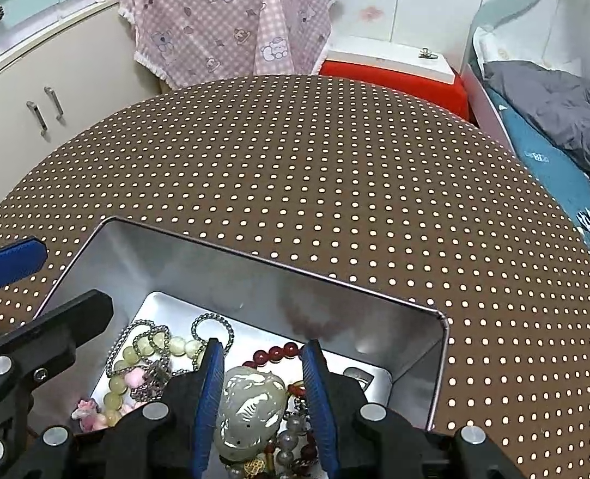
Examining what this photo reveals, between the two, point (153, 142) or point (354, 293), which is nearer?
point (354, 293)

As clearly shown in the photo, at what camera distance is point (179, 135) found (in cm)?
27.9

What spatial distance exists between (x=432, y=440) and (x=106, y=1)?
1156 millimetres

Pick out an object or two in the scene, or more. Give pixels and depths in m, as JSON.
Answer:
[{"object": "round table", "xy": [317, 156], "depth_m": 0.259}, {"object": "pale green carved pendant", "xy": [249, 412], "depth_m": 0.126}, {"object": "red-and-white box", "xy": [394, 63], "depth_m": 1.208}, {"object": "pink checked cover", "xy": [230, 20], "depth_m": 0.811}, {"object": "silver tin", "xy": [261, 265], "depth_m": 0.117}, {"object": "pink charm", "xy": [89, 415], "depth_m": 0.124}]

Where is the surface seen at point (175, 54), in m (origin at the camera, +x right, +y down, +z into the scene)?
(-0.366, -0.610, 0.923)

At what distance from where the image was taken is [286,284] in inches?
4.84

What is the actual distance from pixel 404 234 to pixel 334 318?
0.343 ft

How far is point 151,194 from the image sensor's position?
0.232 m

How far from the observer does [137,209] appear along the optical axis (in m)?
0.222

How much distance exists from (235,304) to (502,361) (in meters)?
0.154

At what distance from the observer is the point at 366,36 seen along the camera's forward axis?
137.6cm

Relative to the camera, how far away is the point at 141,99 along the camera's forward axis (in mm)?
1011

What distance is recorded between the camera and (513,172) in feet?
0.859

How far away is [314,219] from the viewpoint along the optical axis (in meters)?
0.218

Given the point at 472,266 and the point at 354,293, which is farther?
the point at 472,266

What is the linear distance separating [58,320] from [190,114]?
26.3 cm

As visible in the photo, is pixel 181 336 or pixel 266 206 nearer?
pixel 181 336

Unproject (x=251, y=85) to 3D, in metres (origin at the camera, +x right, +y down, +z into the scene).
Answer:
(-0.043, -0.169, 0.338)
